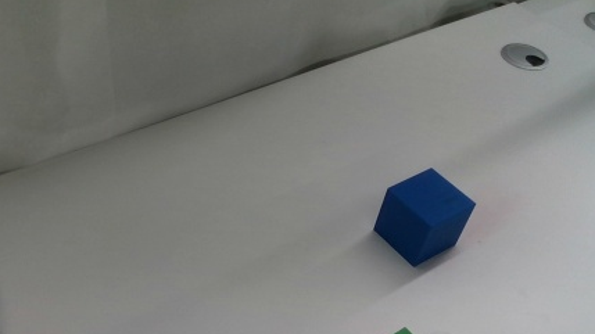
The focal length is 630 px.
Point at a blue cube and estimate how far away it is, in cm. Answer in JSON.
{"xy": [427, 208], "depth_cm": 45.1}
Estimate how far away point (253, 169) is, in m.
0.548
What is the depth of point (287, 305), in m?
0.456
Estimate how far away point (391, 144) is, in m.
0.566
